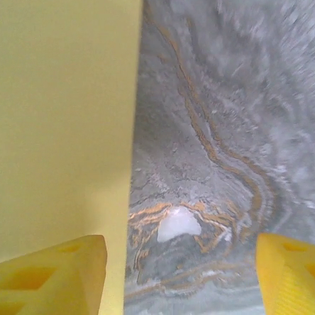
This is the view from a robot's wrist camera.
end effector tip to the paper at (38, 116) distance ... 66 millimetres
